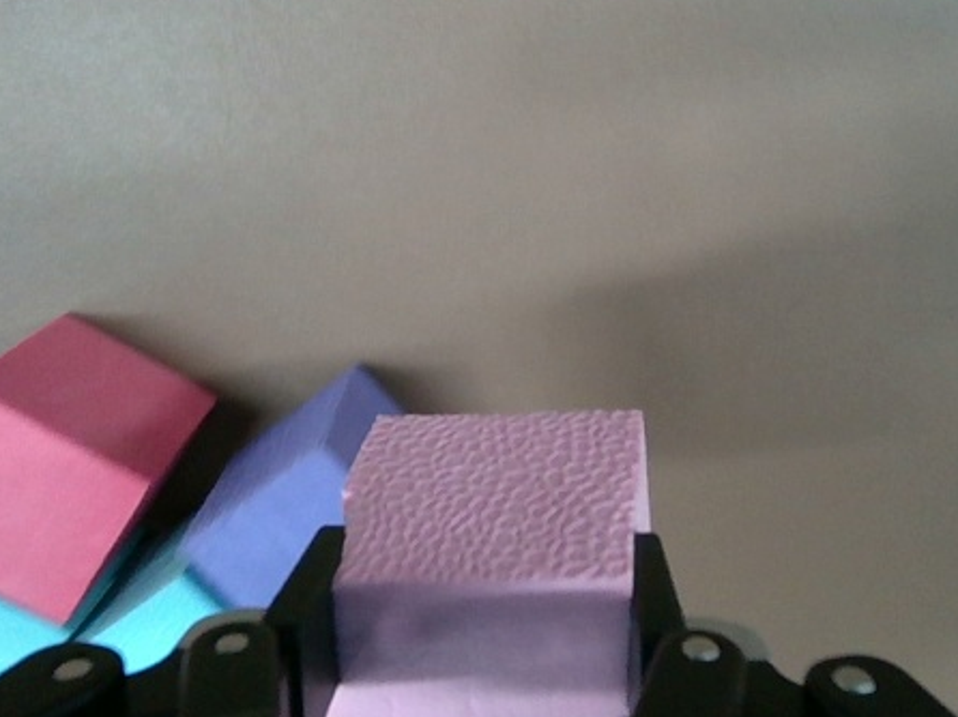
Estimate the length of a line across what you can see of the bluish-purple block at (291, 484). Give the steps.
Physical size ≈ 8.1 cm
Opposite edges: (204, 582), (379, 387)
Size in pixels = √((379 − 204)² + (582 − 387)²) = 262 px
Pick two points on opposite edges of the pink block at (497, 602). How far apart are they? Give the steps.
Physical size ≈ 4.8 cm
Opposite edges: (336, 602), (628, 602)
Size in pixels = 628 − 336 = 292 px
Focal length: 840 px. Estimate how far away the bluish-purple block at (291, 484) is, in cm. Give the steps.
Depth = focal length × physical size / size in pixels = 840 × 8.1 / 262 = 26.0 cm
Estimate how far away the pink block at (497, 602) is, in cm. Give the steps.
Depth = focal length × physical size / size in pixels = 840 × 4.8 / 292 = 13.8 cm
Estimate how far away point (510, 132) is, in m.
0.27
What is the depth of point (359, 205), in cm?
27.6
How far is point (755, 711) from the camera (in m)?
0.11
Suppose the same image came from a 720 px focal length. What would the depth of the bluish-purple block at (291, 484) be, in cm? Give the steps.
Depth = focal length × physical size / size in pixels = 720 × 8.1 / 262 = 22.3 cm
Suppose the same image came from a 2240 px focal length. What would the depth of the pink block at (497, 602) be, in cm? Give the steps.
Depth = focal length × physical size / size in pixels = 2240 × 4.8 / 292 = 36.8 cm
